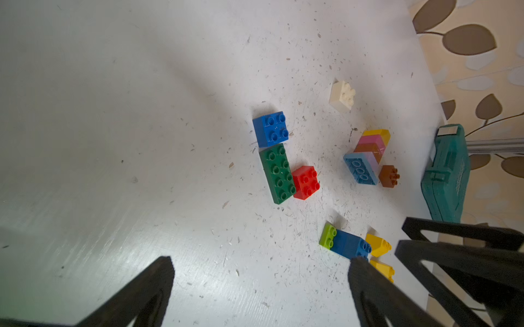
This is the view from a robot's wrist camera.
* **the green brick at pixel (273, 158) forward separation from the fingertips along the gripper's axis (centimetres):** 13
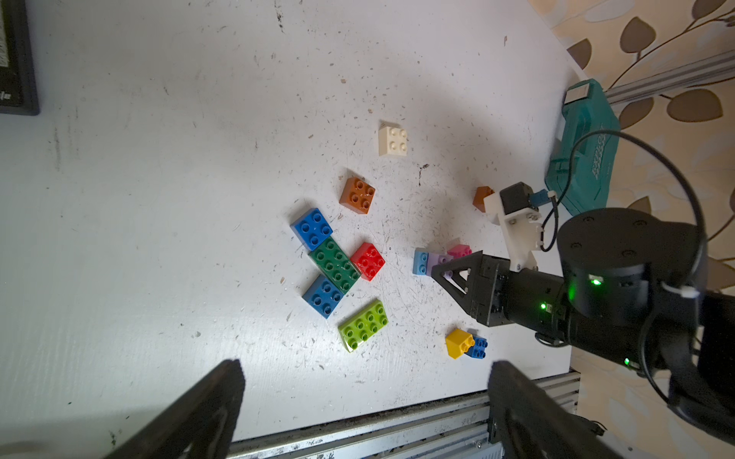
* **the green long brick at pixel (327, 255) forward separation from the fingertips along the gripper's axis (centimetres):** 18
